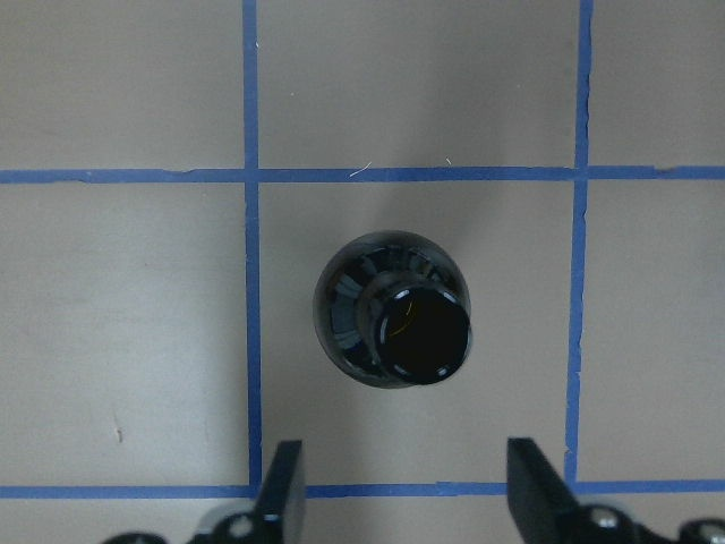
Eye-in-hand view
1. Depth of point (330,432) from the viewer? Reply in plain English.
Relative to the camera, point (330,432) sits at a depth of 0.40 metres.
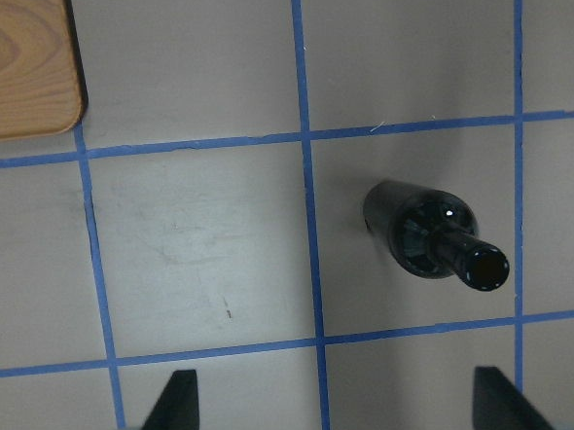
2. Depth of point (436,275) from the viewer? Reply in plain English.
Relative to the camera, point (436,275) sits at a depth of 0.35 metres.
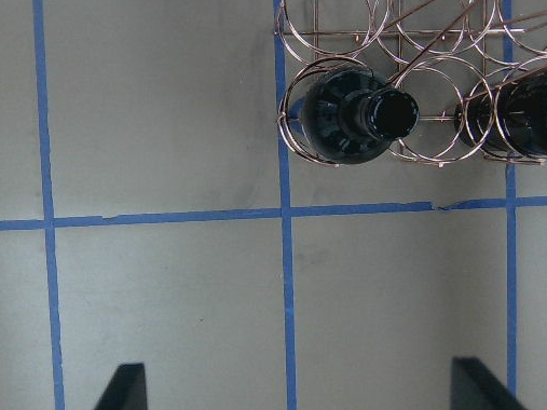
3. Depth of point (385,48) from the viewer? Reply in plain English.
Relative to the camera, point (385,48) sits at a depth of 0.50 metres.
